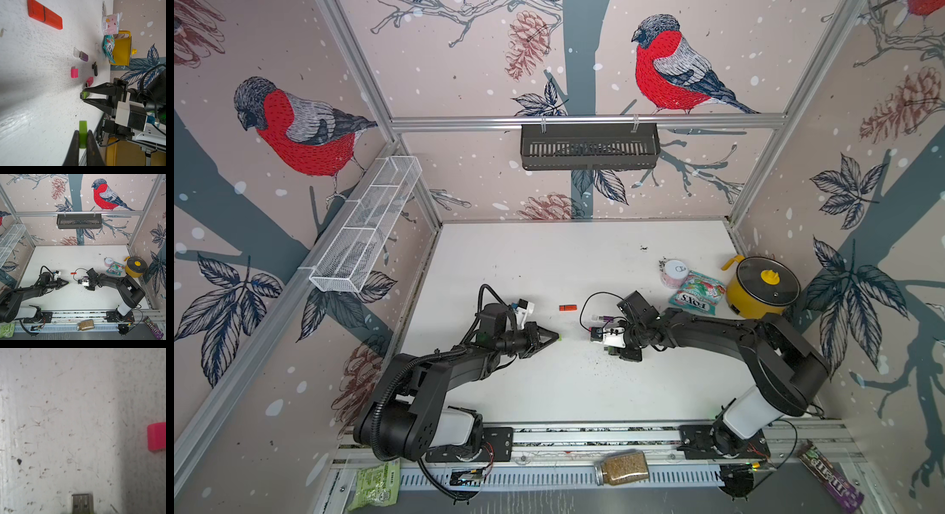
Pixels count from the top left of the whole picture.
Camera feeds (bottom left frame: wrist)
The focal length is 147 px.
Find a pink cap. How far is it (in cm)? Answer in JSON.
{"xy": [163, 436], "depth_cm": 9.7}
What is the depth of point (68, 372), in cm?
9.9
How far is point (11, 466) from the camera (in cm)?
9.5
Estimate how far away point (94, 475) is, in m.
0.10
